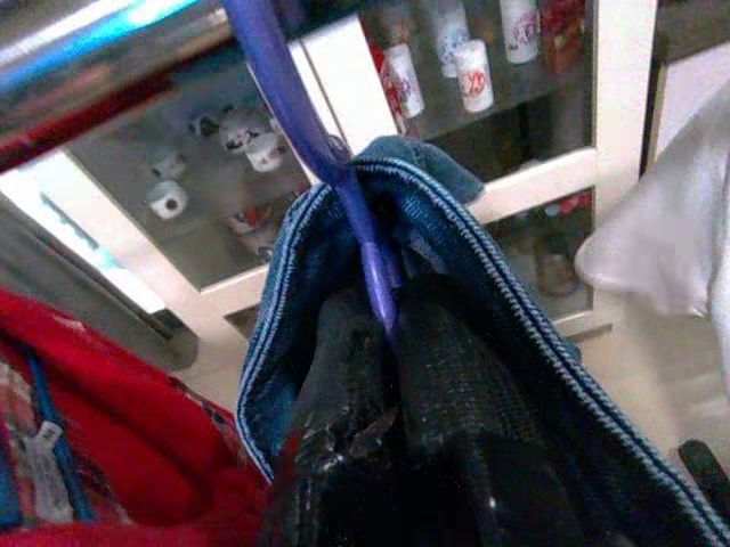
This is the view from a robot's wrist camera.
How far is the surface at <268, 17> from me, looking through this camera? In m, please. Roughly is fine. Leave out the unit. 0.06
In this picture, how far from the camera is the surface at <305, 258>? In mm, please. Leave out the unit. 93
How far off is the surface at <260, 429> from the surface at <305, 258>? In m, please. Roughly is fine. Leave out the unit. 0.04
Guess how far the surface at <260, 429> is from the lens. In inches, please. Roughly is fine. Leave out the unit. 4
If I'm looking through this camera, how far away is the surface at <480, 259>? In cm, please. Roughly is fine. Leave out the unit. 8
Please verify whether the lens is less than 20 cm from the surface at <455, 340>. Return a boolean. true
